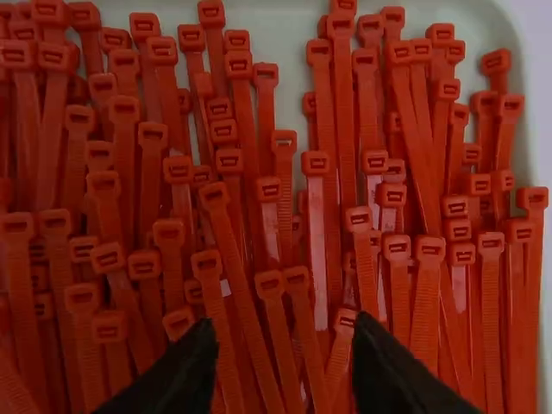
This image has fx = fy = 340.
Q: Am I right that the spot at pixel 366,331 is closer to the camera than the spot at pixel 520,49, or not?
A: yes
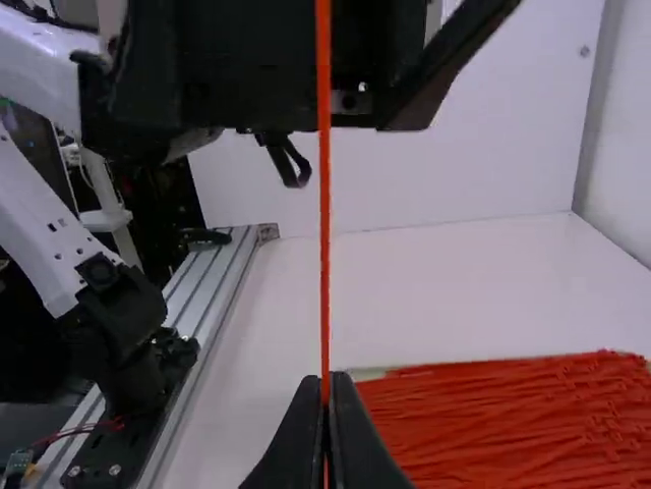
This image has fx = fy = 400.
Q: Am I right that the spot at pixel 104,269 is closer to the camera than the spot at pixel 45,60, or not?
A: no
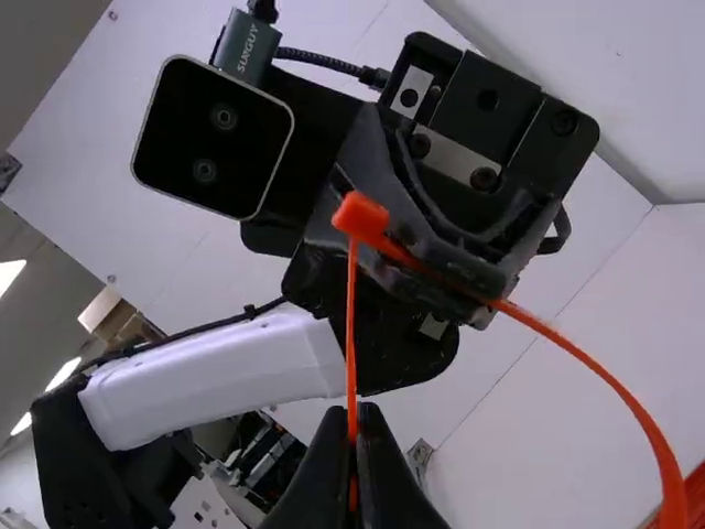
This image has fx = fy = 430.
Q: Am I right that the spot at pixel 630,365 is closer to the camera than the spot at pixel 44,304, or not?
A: yes
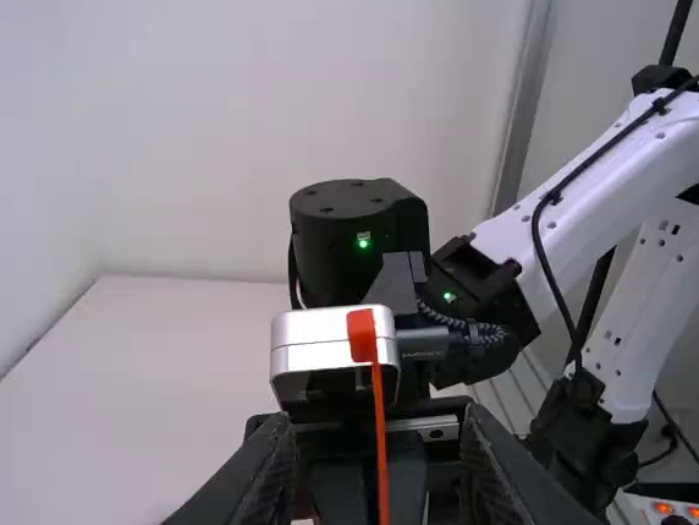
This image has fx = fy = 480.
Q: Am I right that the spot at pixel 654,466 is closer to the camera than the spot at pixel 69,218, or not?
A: no
